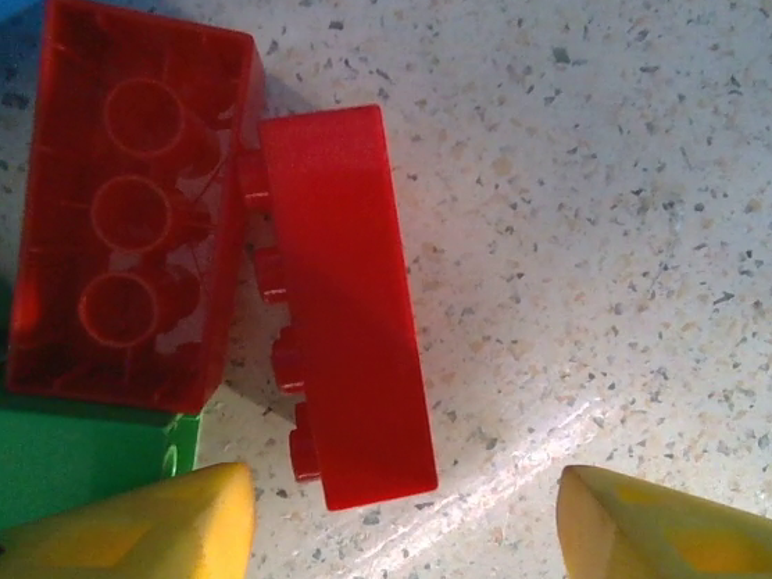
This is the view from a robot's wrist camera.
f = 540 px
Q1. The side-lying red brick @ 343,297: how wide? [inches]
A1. 0.7 in

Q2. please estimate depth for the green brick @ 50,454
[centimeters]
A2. 8.2 cm

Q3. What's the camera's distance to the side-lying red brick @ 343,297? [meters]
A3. 0.085 m

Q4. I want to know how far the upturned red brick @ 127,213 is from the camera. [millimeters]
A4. 89 mm

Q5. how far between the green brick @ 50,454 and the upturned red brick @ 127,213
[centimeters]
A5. 4.0 cm

